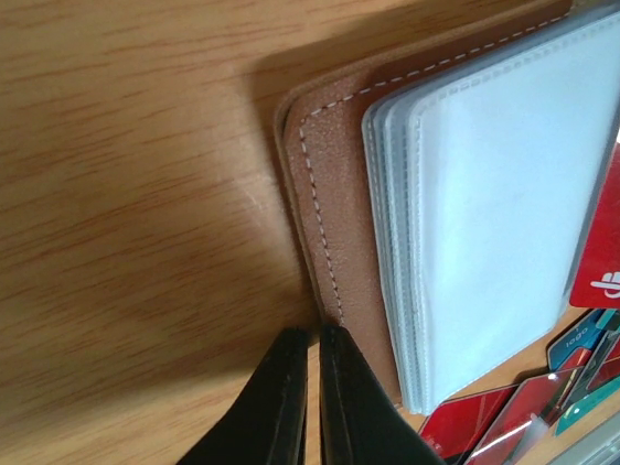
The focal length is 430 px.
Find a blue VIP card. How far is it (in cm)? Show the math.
Position in the image: (585, 333)
Edge pixels: (549, 365), (597, 325)
Size in the image = sqrt((597 - 549)**2 + (365 - 325)**2) = 62 px
True size ~ 2.6 cm
Depth = focal length * true size / size in the image = 430 * 2.6 / 62 = 18.0 cm
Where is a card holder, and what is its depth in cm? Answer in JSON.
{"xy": [320, 115], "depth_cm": 6.6}
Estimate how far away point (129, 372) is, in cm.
7.9
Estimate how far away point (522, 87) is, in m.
0.075
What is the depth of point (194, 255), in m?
0.073
